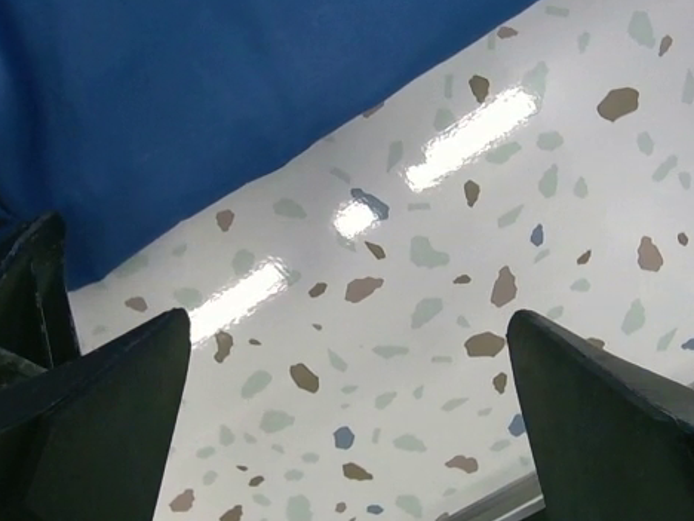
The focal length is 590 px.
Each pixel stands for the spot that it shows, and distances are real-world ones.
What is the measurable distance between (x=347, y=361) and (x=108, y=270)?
0.423 feet

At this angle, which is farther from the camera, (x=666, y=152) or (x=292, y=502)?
(x=292, y=502)

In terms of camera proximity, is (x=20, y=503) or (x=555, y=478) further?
(x=555, y=478)

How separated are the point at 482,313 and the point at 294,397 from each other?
0.366 ft

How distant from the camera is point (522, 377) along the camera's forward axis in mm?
139

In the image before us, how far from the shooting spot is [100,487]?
9.7 cm

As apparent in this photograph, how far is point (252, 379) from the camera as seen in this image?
31.7 cm

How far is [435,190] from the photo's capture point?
0.28 metres

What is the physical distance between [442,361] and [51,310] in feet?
0.62

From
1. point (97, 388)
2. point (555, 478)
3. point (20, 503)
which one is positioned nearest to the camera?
point (20, 503)

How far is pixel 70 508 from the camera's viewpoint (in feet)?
0.29

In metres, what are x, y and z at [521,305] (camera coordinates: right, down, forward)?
(0.090, 0.023, 0.301)

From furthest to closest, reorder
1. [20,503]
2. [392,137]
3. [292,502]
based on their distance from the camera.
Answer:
[292,502]
[392,137]
[20,503]

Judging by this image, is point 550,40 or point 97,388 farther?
point 550,40

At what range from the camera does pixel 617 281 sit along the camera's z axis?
29.6 cm

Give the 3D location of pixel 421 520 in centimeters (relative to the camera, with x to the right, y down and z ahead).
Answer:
(4.6, 15.9, 35.6)

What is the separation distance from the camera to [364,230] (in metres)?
0.28

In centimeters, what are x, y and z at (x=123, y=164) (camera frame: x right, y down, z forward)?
(-9.9, -4.3, 25.8)

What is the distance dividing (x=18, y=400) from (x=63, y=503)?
1.7cm

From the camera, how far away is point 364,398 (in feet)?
1.06

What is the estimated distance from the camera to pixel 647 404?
0.08 m

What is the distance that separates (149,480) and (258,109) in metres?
0.17

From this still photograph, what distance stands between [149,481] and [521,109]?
8.59 inches
